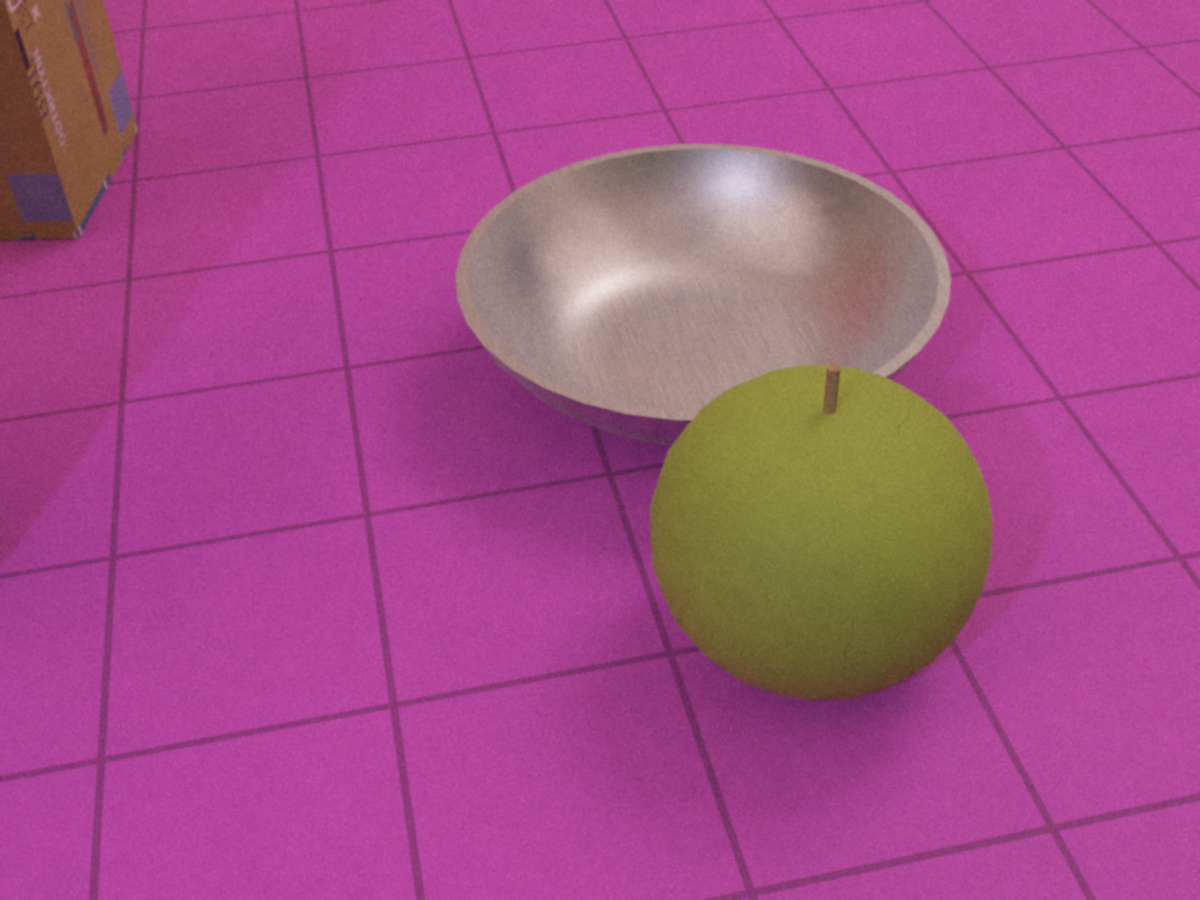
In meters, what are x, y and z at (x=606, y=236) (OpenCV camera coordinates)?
(0.002, -0.061, 0.408)

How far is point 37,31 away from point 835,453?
11.08 inches

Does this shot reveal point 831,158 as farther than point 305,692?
Yes

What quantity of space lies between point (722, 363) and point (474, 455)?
0.233 feet

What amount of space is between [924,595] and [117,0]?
1.499 feet

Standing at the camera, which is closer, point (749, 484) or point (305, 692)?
point (749, 484)

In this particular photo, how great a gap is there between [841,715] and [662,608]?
47mm

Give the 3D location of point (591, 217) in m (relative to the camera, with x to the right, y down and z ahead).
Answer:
(-0.002, -0.066, 0.407)

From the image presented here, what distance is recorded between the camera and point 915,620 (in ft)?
0.861

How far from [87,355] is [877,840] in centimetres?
25.2

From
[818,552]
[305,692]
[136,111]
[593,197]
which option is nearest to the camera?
[818,552]

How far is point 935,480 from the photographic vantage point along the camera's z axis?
263mm

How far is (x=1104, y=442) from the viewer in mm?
355

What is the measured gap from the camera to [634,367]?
14.87 inches

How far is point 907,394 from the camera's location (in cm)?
28.0

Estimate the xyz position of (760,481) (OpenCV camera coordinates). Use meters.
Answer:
(0.029, 0.006, 0.262)

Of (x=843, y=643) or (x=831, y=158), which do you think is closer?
(x=843, y=643)

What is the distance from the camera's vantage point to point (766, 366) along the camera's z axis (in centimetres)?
37.6

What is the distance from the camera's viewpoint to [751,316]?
39.3 centimetres

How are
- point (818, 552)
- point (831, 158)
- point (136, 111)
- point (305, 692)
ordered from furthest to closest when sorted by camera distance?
point (136, 111), point (831, 158), point (305, 692), point (818, 552)

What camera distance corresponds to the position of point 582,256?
0.404 meters

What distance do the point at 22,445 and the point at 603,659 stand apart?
167mm

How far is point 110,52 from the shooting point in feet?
1.534
